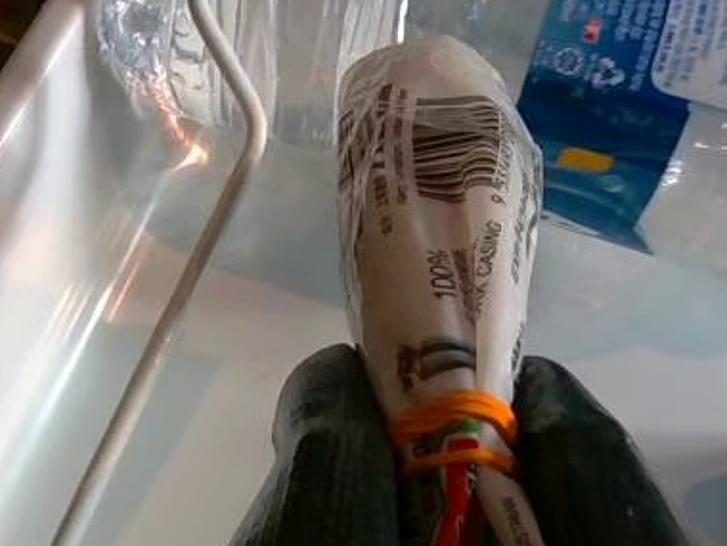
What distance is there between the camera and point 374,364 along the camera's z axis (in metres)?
0.081

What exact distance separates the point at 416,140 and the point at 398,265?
0.065ft

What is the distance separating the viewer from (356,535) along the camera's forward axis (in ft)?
0.197

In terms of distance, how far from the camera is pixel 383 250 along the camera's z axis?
0.087 m

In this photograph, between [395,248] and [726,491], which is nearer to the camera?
[395,248]

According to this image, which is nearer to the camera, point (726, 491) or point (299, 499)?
point (299, 499)

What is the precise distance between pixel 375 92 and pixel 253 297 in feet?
0.330

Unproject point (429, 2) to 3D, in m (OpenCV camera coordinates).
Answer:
(0.015, -0.062, 0.183)

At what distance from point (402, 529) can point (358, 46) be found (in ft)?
0.450

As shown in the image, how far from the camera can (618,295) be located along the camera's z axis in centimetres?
22.3

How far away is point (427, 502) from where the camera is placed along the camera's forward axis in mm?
70

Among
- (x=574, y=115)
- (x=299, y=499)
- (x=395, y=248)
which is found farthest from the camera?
(x=574, y=115)

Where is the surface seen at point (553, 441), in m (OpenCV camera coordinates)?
(0.017, 0.015, 0.069)

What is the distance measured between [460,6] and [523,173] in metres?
0.099

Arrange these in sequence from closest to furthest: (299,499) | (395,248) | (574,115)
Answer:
(299,499) → (395,248) → (574,115)

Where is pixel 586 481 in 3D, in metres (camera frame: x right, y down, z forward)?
(0.019, 0.018, 0.064)

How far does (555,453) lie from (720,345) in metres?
0.170

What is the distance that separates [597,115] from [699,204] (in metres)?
0.030

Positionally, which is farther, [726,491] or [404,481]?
[726,491]

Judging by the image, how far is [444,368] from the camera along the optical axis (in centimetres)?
7.7

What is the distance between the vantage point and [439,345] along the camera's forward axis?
0.078 metres

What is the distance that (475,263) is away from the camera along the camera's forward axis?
8.4 cm

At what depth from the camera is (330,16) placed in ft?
0.601
